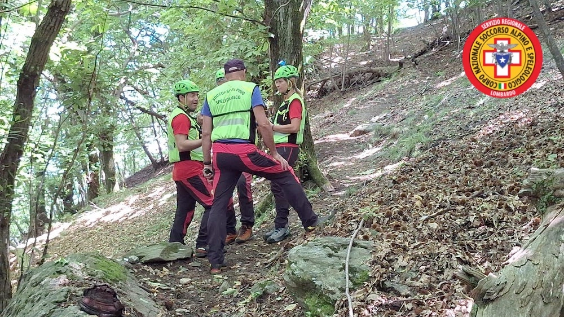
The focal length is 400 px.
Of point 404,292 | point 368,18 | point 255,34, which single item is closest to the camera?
point 404,292

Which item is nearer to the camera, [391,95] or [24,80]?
[24,80]

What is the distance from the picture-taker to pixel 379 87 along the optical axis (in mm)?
14555

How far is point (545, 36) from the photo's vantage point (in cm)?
512

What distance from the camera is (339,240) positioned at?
12.4ft

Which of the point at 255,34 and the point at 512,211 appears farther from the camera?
the point at 255,34

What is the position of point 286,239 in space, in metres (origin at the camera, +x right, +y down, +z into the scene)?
(0.06, 1.08, 5.39)

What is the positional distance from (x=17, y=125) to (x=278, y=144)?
302 cm

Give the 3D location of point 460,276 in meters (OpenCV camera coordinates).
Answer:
(1.02, 0.67, 2.31)

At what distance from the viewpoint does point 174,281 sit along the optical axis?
454 centimetres

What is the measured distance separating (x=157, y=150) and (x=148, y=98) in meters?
10.2

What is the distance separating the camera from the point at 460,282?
2.74 meters

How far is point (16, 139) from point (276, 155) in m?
2.88

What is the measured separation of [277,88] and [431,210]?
2.78 meters

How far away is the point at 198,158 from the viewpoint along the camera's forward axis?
17.1 feet

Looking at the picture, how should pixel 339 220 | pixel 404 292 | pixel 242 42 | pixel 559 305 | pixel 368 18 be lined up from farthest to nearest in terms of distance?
pixel 368 18 → pixel 242 42 → pixel 339 220 → pixel 404 292 → pixel 559 305

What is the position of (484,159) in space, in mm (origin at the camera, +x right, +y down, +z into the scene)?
(2622, 11, 5242)

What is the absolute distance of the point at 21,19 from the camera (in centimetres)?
627

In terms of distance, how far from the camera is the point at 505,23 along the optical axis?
6500 millimetres

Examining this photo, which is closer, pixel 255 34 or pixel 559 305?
pixel 559 305

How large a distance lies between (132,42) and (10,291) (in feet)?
39.8

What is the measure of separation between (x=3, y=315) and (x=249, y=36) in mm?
5245

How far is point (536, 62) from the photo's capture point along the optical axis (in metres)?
7.85
